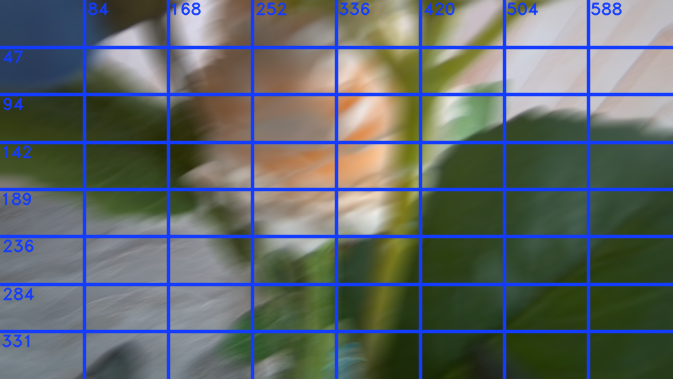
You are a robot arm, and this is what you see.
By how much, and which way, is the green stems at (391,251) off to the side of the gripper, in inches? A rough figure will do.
1 inch right
